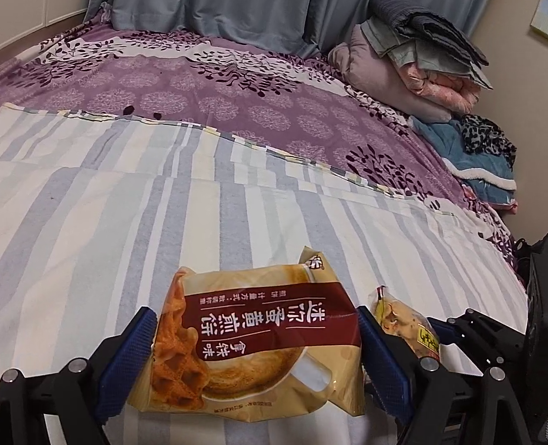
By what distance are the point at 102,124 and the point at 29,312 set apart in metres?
0.35

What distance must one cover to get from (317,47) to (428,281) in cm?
115.8

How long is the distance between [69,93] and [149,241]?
0.48 m

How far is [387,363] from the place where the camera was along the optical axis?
75mm

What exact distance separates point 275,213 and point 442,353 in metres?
0.23

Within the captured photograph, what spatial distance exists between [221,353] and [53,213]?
0.21 meters

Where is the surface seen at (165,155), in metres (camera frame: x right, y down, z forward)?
(-0.151, -0.097, 0.348)

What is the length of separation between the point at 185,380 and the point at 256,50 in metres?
1.13

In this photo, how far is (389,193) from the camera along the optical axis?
52.6cm

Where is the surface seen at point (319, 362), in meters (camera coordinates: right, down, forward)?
(0.017, 0.049, 0.084)

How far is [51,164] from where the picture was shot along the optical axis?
25.9cm

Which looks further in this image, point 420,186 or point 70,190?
point 420,186

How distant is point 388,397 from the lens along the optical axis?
69 mm

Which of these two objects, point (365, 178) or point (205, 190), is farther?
point (365, 178)

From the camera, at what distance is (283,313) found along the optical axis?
0.311 feet

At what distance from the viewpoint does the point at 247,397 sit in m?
0.08

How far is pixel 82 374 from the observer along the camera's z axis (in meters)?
0.06

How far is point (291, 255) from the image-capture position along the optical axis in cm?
23.3

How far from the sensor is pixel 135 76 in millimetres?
505

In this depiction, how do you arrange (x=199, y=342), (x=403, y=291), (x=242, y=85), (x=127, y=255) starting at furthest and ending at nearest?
(x=242, y=85)
(x=403, y=291)
(x=127, y=255)
(x=199, y=342)

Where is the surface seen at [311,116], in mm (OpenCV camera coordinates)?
(100, -271, 639)

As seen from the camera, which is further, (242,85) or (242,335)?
(242,85)

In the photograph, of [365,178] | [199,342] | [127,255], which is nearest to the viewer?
[199,342]
